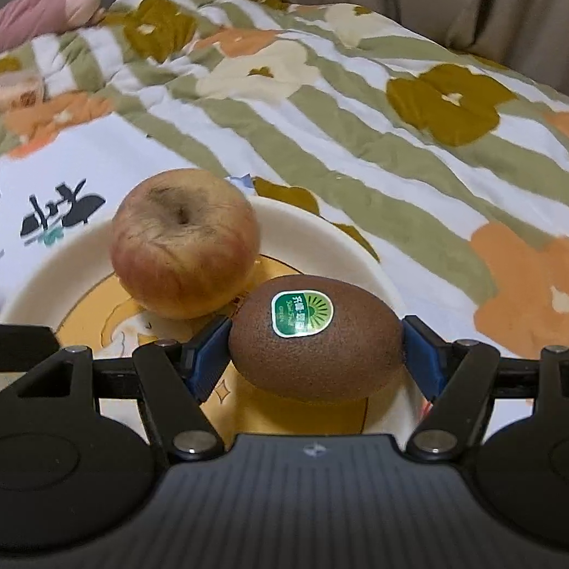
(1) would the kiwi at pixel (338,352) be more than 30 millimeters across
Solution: Yes
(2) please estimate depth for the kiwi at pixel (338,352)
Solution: Around 0.118 meters
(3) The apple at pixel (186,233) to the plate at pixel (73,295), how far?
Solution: Around 0.093 meters
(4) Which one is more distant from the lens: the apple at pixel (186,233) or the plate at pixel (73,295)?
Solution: The plate
